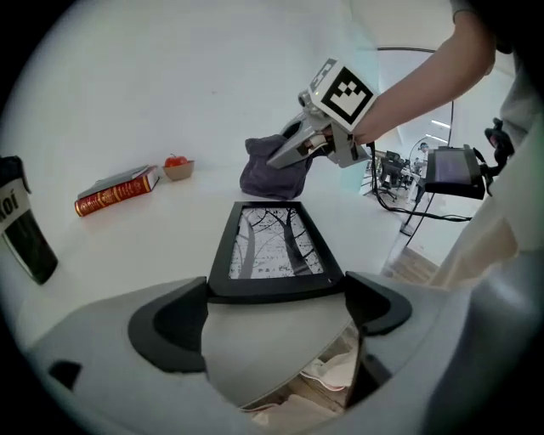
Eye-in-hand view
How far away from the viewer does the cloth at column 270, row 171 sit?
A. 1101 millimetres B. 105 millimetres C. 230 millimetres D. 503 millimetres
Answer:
C
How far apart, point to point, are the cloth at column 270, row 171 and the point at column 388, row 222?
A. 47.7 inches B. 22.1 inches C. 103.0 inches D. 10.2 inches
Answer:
D
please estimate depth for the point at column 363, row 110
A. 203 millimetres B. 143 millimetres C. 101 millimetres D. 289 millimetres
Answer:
C
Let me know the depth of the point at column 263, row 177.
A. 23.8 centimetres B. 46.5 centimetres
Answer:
A
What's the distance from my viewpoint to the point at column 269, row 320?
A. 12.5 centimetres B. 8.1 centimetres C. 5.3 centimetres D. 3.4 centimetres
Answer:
B
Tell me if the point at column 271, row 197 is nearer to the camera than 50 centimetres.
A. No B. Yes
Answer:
B
